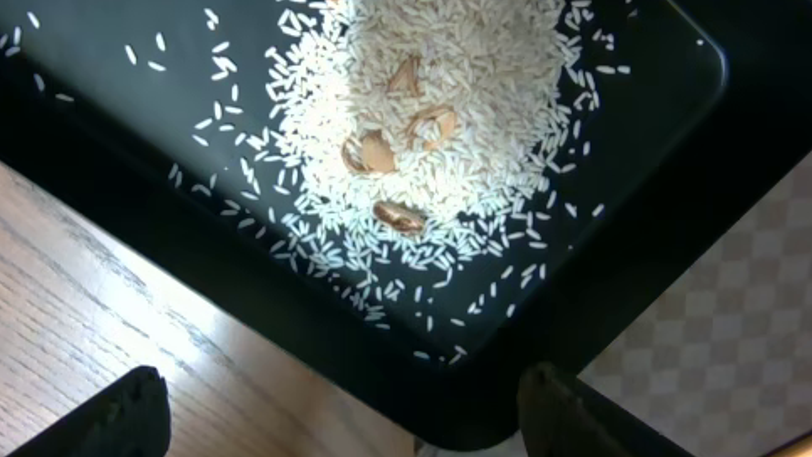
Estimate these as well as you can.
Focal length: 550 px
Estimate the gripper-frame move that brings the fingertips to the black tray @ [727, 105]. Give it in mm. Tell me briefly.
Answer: That's 143 mm right, 16 mm up and 125 mm forward.
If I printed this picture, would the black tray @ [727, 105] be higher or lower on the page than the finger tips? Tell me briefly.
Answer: The black tray @ [727, 105] is higher in the picture.
